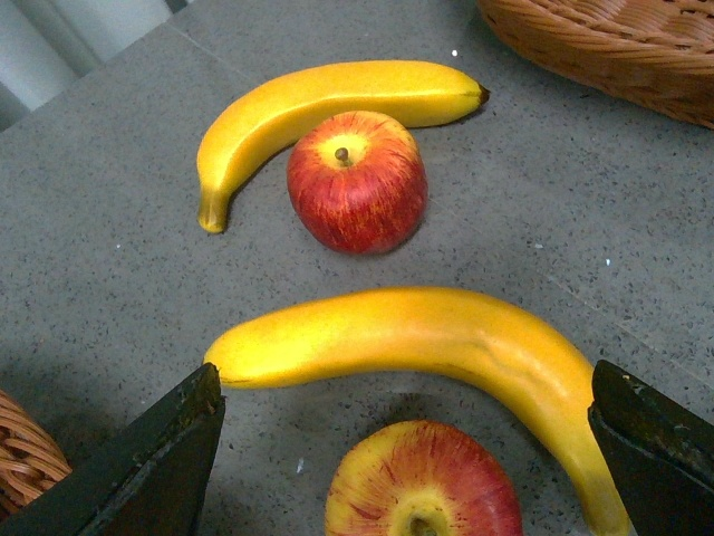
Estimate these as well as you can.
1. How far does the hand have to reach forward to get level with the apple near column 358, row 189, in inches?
about 4.6 inches
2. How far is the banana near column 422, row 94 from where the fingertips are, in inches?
about 8.2 inches
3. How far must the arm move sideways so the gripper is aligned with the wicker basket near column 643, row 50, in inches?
right 5.4 inches
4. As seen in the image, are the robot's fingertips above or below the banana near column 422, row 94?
below
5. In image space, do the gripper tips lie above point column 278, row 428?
yes
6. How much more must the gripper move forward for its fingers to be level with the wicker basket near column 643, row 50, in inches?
about 6.8 inches
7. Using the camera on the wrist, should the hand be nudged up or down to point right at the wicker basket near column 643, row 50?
up
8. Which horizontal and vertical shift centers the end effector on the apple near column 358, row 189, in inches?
left 0.3 inches; up 0.1 inches
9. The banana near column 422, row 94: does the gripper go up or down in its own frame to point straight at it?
up
